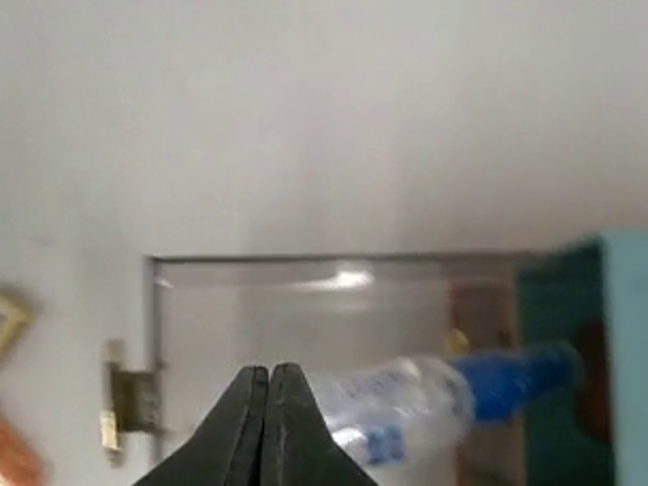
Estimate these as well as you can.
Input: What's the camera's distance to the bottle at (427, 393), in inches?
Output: Approx. 10.5 in.
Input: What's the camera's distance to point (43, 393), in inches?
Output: Approx. 13.7 in.
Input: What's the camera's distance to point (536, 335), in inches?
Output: Approx. 11.6 in.
